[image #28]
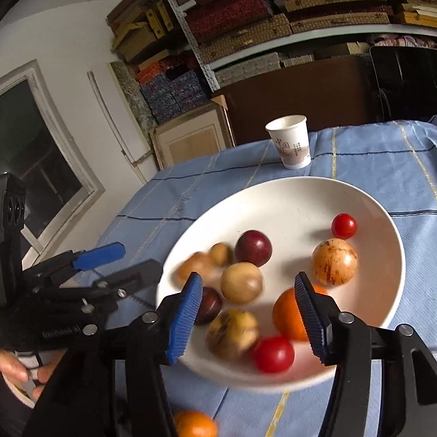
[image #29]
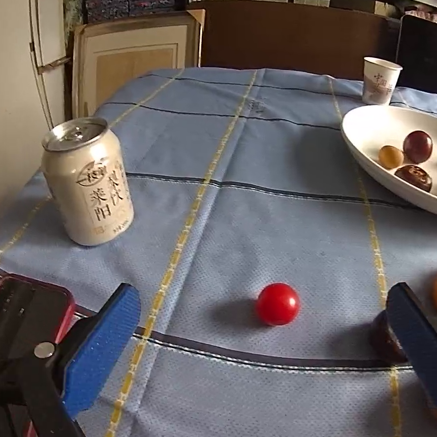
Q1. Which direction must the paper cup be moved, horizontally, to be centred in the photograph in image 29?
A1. Left

